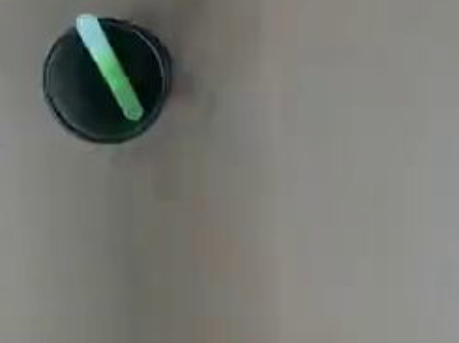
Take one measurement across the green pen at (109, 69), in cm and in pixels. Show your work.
Actual size ≈ 8.2 cm
Edges: (82, 16), (137, 121)
Size in pixels = √((137 − 82)² + (121 − 16)²) = 119 px
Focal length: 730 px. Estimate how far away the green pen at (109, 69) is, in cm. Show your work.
Distance from the camera = focal length × actual size ÷ size in pixels = 730 × 8.2 ÷ 119 = 50.3 cm
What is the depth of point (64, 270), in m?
0.630
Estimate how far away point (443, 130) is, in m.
0.606
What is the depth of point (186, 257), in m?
0.625
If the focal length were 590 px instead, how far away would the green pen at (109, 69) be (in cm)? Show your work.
Distance from the camera = focal length × actual size ÷ size in pixels = 590 × 8.2 ÷ 119 = 40.7 cm
